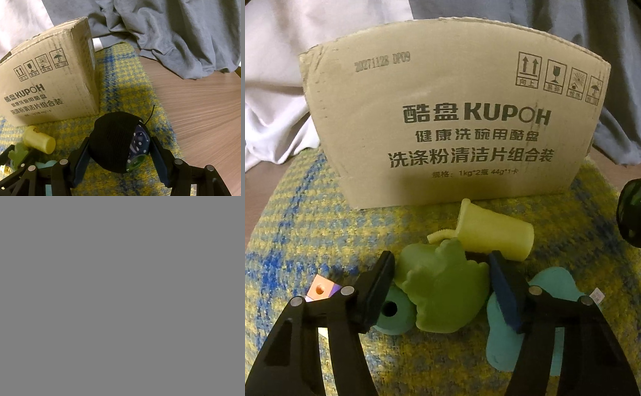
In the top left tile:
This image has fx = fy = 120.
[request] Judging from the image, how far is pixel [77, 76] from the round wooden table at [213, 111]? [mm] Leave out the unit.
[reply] 258
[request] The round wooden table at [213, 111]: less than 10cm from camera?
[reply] no
